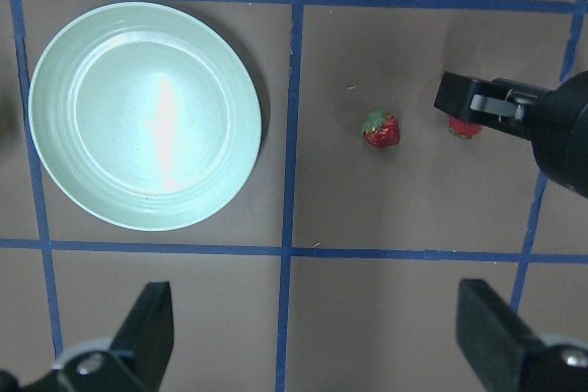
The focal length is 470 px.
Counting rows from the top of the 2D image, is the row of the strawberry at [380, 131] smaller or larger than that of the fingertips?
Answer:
smaller
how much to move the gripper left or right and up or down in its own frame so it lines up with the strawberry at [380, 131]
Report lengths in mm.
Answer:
right: 69, up: 24
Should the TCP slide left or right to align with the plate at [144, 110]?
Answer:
left
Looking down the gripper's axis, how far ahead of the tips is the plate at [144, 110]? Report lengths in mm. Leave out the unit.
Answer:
275
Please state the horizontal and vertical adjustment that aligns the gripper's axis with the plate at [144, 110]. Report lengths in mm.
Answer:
left: 139, up: 40
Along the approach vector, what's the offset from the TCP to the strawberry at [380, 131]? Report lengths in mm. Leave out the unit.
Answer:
262
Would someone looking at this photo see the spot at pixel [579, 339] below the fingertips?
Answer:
yes
